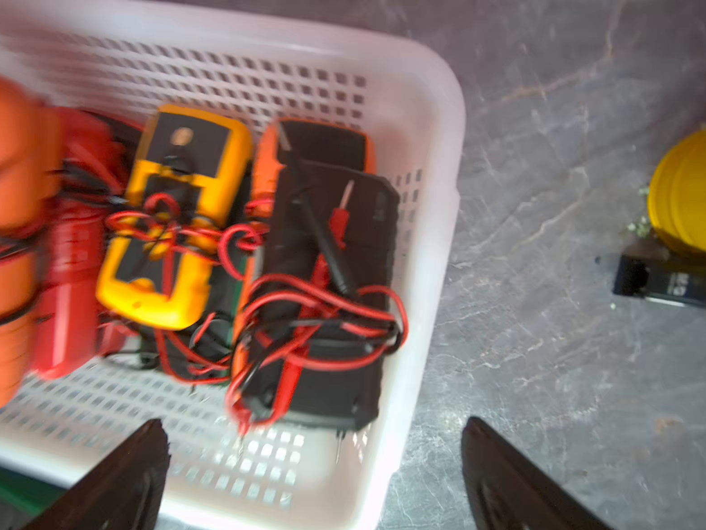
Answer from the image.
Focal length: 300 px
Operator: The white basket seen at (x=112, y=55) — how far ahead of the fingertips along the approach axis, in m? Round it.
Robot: Around 0.16 meters to go.
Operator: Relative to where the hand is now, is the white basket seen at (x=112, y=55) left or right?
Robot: My answer: left.
